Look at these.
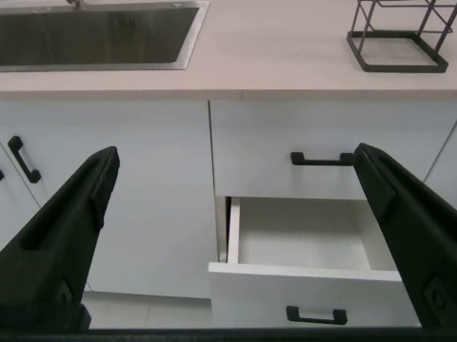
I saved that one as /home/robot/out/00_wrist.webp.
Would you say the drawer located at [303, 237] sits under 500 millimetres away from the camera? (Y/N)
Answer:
N.
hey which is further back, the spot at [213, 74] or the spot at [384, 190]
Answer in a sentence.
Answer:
Of the spot at [213, 74] and the spot at [384, 190], the one sitting further away is the spot at [213, 74].
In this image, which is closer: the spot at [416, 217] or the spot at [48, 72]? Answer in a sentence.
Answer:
Of the spot at [416, 217] and the spot at [48, 72], the one in front from the camera's view is the spot at [416, 217].
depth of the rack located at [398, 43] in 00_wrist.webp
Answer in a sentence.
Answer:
The range from the camera to the rack located at [398, 43] in 00_wrist.webp is 569 millimetres.
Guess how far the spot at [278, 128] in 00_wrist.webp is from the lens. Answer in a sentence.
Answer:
The depth at the spot at [278, 128] in 00_wrist.webp is 510 millimetres.
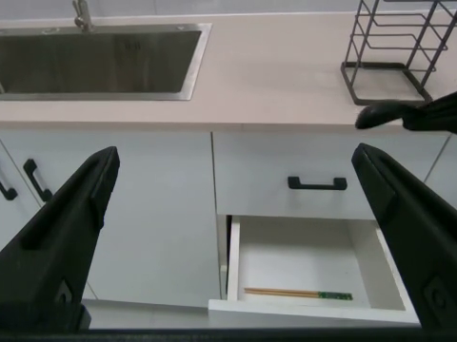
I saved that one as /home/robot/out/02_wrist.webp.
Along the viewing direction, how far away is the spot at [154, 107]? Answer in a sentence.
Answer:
From the lens, the spot at [154, 107] is about 531 millimetres away.
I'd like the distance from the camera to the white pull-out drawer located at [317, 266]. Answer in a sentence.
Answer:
The estimated depth of the white pull-out drawer located at [317, 266] from the camera is 764 millimetres.
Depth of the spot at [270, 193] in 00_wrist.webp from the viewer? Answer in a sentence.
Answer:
Measured from the camera, the spot at [270, 193] in 00_wrist.webp is 606 millimetres away.
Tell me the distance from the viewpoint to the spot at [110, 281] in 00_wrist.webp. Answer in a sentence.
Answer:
The spot at [110, 281] in 00_wrist.webp lies at roughly 867 millimetres from the camera.
